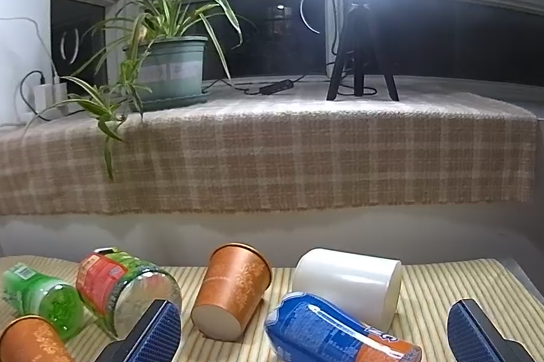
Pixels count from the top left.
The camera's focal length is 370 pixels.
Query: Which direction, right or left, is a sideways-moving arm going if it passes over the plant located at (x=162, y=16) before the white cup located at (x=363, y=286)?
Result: right
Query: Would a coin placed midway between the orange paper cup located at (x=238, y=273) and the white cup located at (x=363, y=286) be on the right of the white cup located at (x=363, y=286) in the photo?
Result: no
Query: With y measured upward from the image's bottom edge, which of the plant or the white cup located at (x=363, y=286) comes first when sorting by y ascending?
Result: the white cup
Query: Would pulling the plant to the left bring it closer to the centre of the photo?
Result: no
